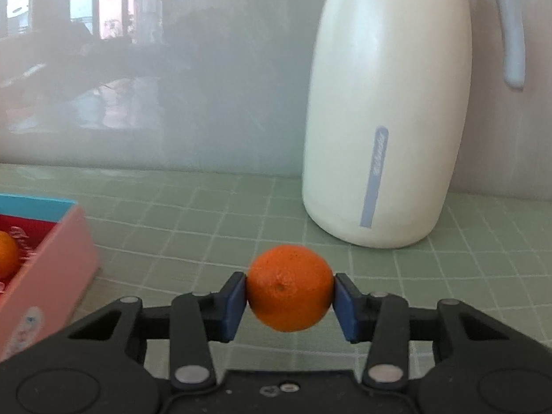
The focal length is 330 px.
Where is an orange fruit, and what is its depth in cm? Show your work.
Pixel: (289, 280)
Endpoints: (246, 288), (333, 288)
Size in the image = 333 − 246 = 87 px
Actual size ≈ 3.3 cm
Depth = focal length × actual size ÷ size in the image = 330 × 3.3 ÷ 87 = 12.5 cm
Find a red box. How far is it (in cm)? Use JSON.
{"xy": [49, 277], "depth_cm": 15.5}
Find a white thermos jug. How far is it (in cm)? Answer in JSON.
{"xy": [391, 65], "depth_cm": 19.0}
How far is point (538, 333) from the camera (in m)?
0.174
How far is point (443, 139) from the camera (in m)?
0.212
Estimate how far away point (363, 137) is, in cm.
21.4
